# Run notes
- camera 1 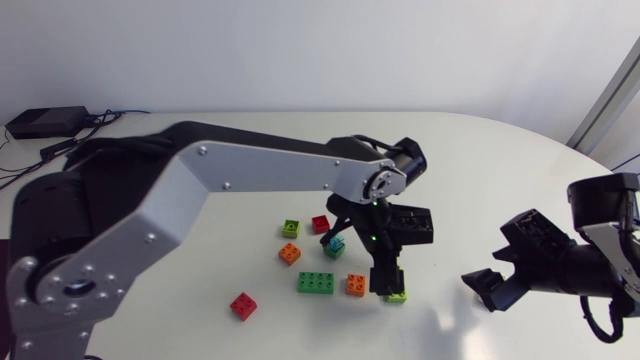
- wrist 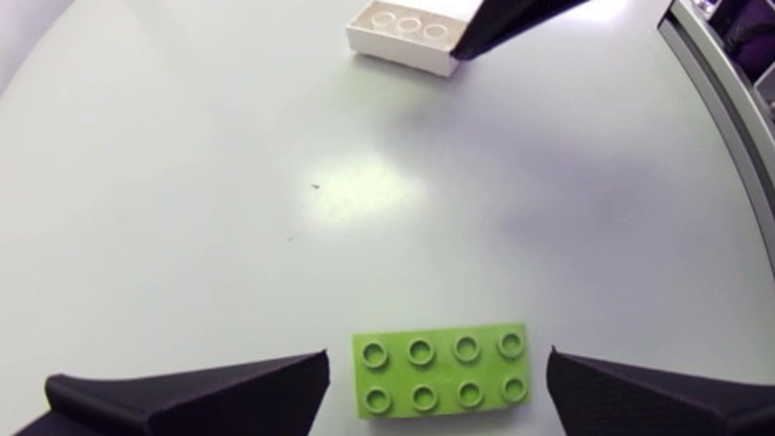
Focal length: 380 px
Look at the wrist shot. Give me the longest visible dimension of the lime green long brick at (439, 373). ~6.1cm.
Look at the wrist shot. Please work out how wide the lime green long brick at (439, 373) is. ~3.1cm.
